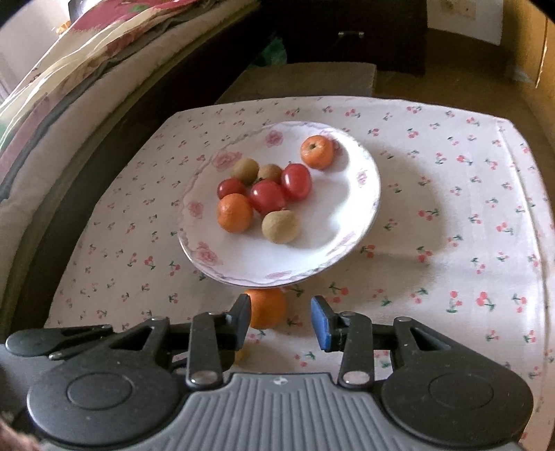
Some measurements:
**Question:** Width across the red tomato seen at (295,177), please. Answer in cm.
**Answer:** Around 2.7 centimetres, I'd say.

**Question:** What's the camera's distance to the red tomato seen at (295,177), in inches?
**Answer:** It's about 8.8 inches away.

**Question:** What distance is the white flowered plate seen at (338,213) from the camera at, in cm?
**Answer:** The depth is 22.0 centimetres.

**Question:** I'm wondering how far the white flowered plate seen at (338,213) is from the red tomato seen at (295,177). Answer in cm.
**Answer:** About 4.9 centimetres apart.

